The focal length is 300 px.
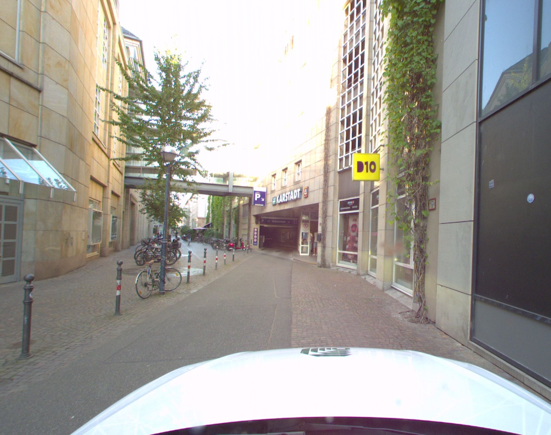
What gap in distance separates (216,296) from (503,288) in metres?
6.53

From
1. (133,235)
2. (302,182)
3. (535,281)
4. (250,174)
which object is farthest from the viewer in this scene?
(133,235)

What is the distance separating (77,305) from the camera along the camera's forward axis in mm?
7102

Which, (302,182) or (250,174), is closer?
(302,182)

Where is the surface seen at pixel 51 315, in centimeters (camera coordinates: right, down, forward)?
(-408, 182, 627)

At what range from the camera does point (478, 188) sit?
380 cm

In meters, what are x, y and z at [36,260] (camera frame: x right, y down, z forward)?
(-6.79, 1.26, 9.91)

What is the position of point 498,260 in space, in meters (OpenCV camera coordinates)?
(2.68, 0.51, 3.25)

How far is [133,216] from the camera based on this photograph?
32.8 metres

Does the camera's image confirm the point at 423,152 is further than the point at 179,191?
No

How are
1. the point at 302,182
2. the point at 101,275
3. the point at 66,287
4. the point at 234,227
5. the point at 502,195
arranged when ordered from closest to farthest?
the point at 502,195, the point at 66,287, the point at 101,275, the point at 302,182, the point at 234,227

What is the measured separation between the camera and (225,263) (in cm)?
1609

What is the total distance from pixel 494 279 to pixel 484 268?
234 mm

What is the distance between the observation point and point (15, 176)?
8.07m

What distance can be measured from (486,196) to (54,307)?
8.21 m

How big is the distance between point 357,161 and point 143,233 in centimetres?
4635

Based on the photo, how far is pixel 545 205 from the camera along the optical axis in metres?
2.60

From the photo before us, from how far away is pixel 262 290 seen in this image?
8692 mm

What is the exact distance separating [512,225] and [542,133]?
988 millimetres

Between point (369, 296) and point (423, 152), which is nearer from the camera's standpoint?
point (423, 152)

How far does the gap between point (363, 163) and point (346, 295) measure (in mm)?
3918

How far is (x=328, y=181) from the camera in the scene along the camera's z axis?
14822mm

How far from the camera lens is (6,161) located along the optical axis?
8267 millimetres
